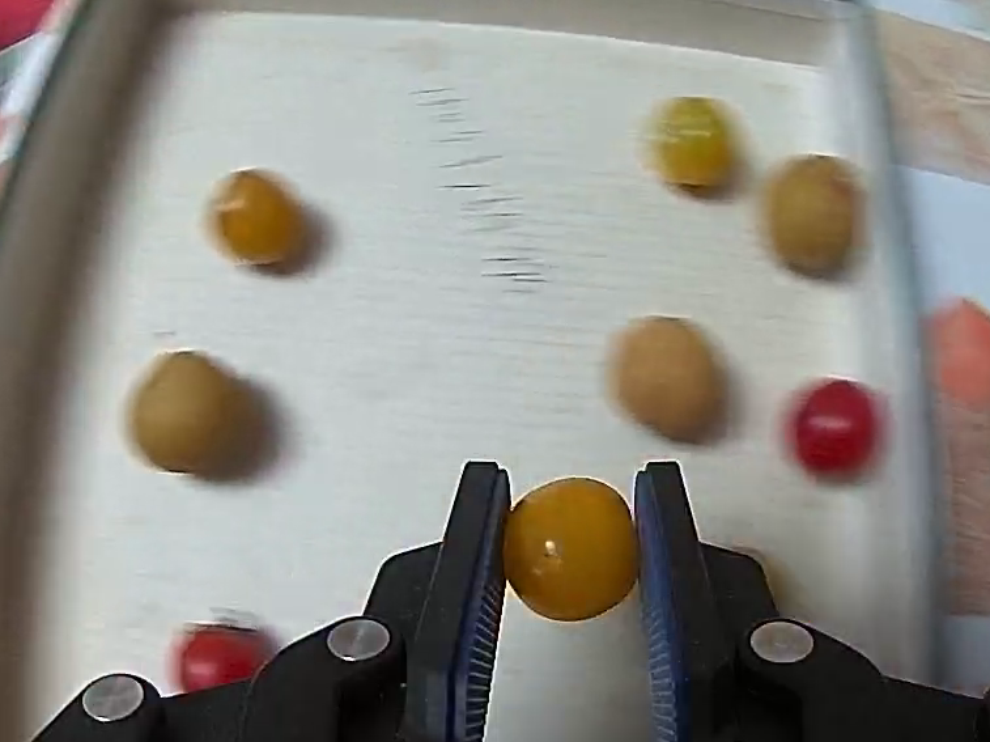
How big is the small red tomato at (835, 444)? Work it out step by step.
Real span ≈ 2.3 cm
Edge pixels: (835, 378), (835, 482)
Span in pixels = 482 - 378 = 104 px
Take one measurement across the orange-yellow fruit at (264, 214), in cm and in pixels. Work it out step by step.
Real span ≈ 2.2 cm
Edge pixels: (249, 268), (275, 176)
Span in pixels = √((275 - 249)² + (268 - 176)²) = 96 px
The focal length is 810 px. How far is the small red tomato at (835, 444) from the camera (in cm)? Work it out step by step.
Depth = focal length × real span / span in pixels = 810 × 2.3 / 104 = 17.9 cm
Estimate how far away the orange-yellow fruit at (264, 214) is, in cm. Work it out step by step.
Depth = focal length × real span / span in pixels = 810 × 2.2 / 96 = 18.6 cm
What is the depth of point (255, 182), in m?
0.171
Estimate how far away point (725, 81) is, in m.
0.224
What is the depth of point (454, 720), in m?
0.072
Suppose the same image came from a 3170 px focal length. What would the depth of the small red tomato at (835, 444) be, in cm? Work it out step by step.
Depth = focal length × real span / span in pixels = 3170 × 2.3 / 104 = 70.1 cm
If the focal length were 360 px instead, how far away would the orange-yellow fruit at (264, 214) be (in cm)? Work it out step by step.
Depth = focal length × real span / span in pixels = 360 × 2.2 / 96 = 8.3 cm
